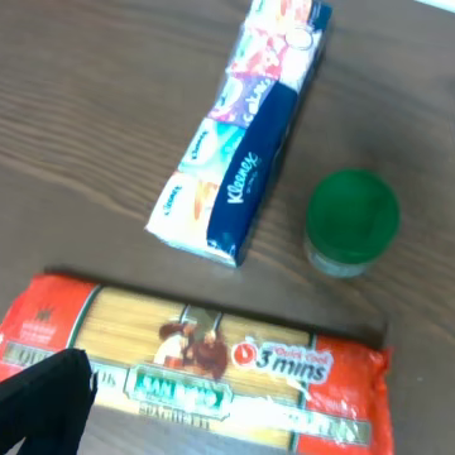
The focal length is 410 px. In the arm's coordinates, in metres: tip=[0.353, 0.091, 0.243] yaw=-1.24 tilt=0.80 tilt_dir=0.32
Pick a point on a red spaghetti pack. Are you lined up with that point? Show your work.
Red spaghetti pack: pixel (273, 384)
Going straight down, the gripper lands at: (280, 372)
Error right in the image ≈ -0.005 m
Error up in the image ≈ -0.009 m
Image right, in the arm's axes = (cos(yaw), sin(yaw)) = (cos(-1.24), sin(-1.24)) = (0.325, -0.946)
Image up, in the arm's axes = (-sin(yaw), cos(yaw)) = (0.946, 0.325)
Move = error right * image right + error up * image up = -0.005 * (0.325, -0.946) + (-0.009) * (0.946, 0.325) = (-0.010, 0.002) m
New position = tip + move = (0.353, 0.091) + (-0.010, 0.002) = (0.343, 0.093) m
Length of the move = sqrt((-0.010)^2 + 0.002^2) = 0.010 m
Lined up (within 0.02 m)? 0.010 < 0.02, so yes
